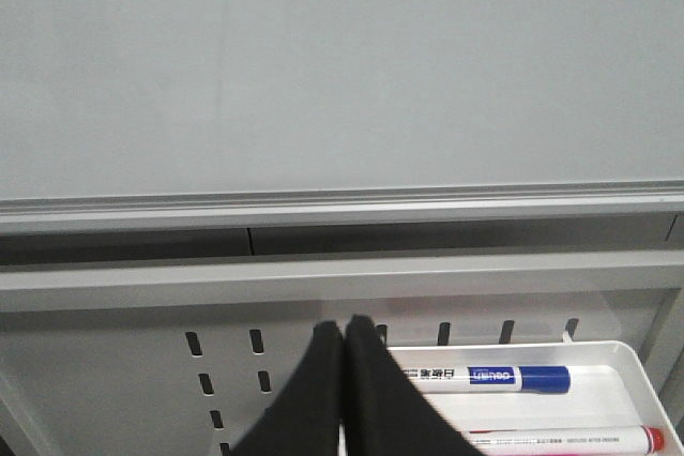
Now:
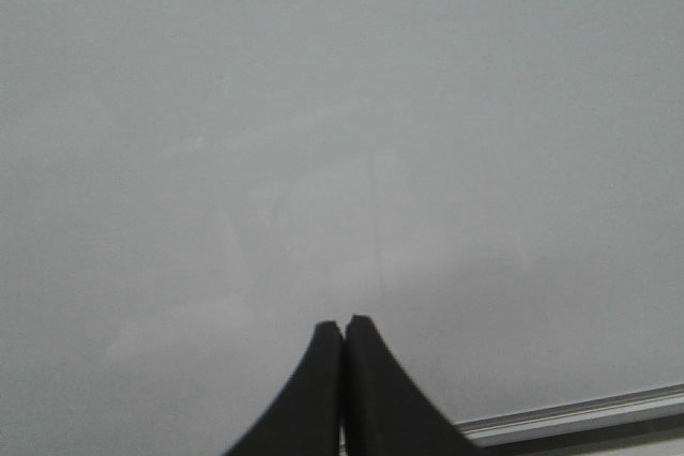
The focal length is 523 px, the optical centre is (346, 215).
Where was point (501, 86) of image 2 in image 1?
out of view
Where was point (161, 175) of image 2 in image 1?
out of view
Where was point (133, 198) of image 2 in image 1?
out of view
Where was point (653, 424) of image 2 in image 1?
[468, 240]
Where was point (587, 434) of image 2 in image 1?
[398, 240]
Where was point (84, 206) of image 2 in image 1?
out of view
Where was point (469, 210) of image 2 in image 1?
out of view
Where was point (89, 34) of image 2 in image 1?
out of view
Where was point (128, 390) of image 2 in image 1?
out of view
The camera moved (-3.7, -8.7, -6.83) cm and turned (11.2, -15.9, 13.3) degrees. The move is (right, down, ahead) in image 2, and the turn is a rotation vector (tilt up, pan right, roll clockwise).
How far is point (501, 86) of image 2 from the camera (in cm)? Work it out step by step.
In image 1: out of view, so can't triangulate
Estimated depth ≈ 24.4 cm
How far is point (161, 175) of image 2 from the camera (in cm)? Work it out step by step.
In image 1: out of view, so can't triangulate
Estimated depth ≈ 27.6 cm
